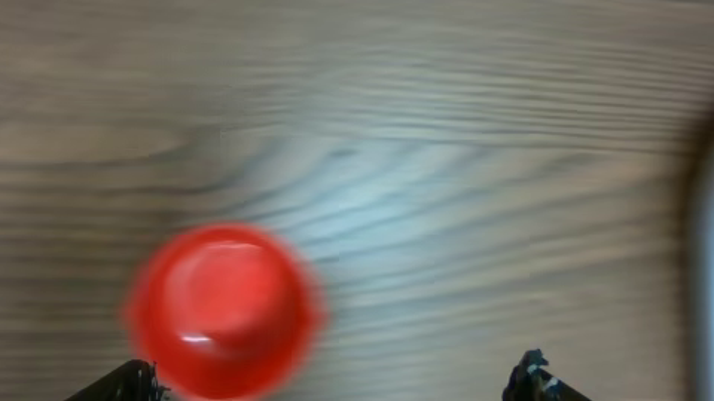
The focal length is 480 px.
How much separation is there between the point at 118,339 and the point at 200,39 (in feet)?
0.421

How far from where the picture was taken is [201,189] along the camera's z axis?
20.0cm

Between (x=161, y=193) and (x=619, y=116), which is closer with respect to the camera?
(x=161, y=193)

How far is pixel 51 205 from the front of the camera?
0.187m

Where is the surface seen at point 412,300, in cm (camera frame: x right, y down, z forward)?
(2.5, 4.5, 21.6)

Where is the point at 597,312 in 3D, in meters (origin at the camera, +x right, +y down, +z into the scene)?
(0.116, 0.055, 0.235)

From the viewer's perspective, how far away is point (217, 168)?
0.662 ft

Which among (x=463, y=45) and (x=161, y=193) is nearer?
(x=161, y=193)

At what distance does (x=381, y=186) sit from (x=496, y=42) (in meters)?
0.090

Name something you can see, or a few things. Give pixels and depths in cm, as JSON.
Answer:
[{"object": "red scoop", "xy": [220, 311], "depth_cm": 18.4}]

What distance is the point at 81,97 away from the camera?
19.2 centimetres

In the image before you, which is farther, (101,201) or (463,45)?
(463,45)

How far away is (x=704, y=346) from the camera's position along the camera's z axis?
23.0 centimetres

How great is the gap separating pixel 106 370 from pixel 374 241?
0.122m

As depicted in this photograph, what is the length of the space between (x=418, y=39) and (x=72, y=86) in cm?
14.9

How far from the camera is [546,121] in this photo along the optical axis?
0.236 metres

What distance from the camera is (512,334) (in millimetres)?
225

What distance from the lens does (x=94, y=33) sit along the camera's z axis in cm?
19.5
